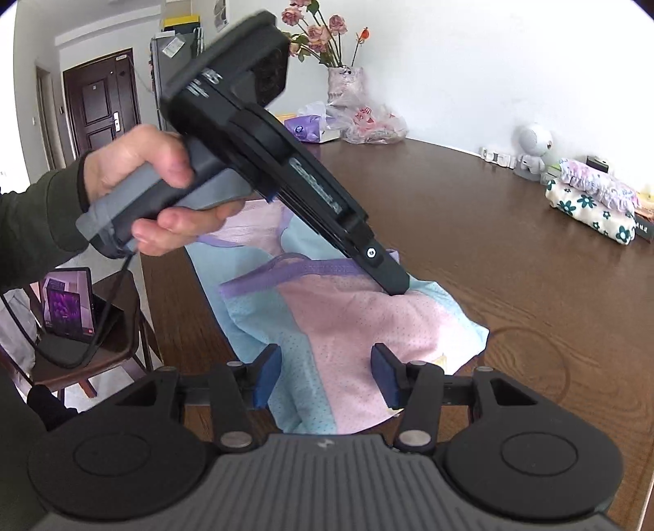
which nearer the garment at column 360, row 327 or point column 225, row 261 = garment at column 360, row 327
more distant: point column 83, row 405 or point column 229, row 100 = point column 83, row 405
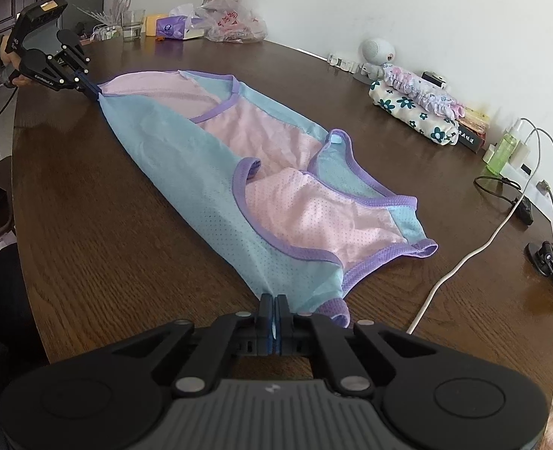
which nearer point column 158, row 271 or point column 450, row 151 = point column 158, row 271
more distant: the wooden table at column 104, row 224 or point column 350, row 128 = point column 350, row 128
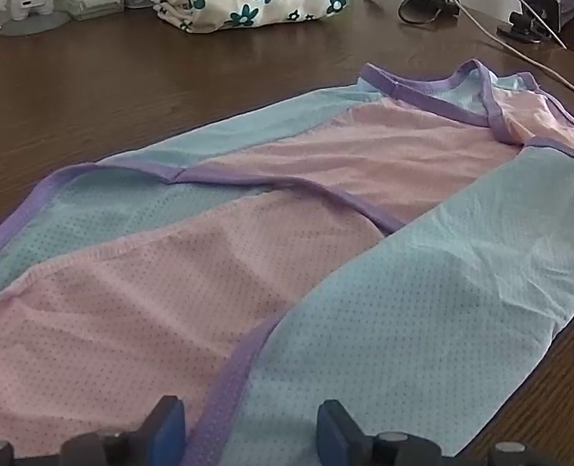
which nearer point column 245, row 183 or point column 255, row 359 = point column 255, row 359
more distant: point column 555, row 319 or point column 215, row 113 = point column 215, row 113
